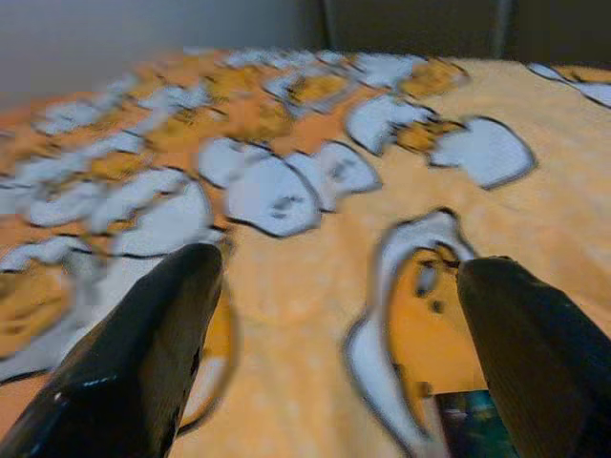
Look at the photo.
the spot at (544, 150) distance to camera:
39 centimetres
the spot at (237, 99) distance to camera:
65 centimetres
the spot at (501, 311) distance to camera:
8 centimetres
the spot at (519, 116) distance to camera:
44 centimetres
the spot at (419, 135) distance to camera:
45 centimetres
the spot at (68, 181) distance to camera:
54 centimetres
